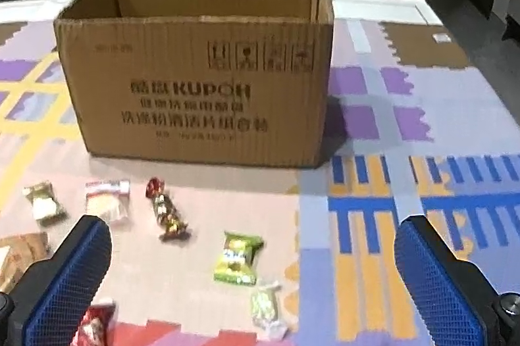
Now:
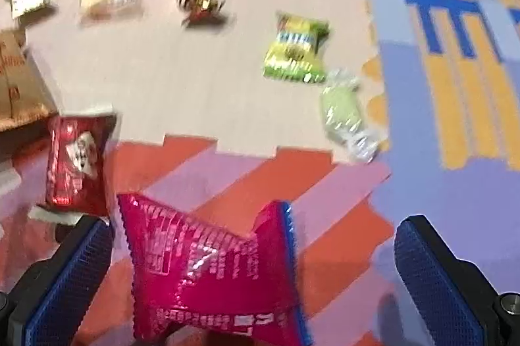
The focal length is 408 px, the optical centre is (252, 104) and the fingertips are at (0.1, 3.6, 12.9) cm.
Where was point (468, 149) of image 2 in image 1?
[360, 326]
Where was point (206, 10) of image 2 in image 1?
[175, 230]
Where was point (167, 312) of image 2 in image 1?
out of view
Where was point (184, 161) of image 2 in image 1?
[159, 338]
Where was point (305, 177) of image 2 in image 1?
out of view
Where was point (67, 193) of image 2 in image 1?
out of view
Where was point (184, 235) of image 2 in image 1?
out of view
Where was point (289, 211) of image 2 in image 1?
out of view
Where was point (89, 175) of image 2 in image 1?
[99, 345]
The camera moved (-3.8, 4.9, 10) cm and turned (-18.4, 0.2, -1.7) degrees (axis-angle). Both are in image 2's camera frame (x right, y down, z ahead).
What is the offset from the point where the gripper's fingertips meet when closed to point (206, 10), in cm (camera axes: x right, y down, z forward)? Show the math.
In image 1: (175, 230)
Lens distortion: too large to triangulate
Depth by eye ≈ 22.2 cm
Right of the camera ≈ -2.6 cm
Down from the camera ≈ -5.3 cm
From the fingertips = (right, down, depth) - fingertips = (-2.6, -5.3, 22.2) - (0.1, 3.6, 12.9) = (-2.7, -8.9, 9.3) cm
Between the fingers? no
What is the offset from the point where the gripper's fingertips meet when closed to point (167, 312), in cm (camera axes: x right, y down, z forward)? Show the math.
In image 1: out of view, so can't triangulate
Depth by eye ≈ 11.7 cm
Right of the camera ≈ -2.7 cm
Down from the camera ≈ 6.7 cm
From the fingertips = (right, down, depth) - fingertips = (-2.7, 6.7, 11.7) - (0.1, 3.6, 12.9) = (-2.8, 3.1, -1.2) cm
Between the fingers? no
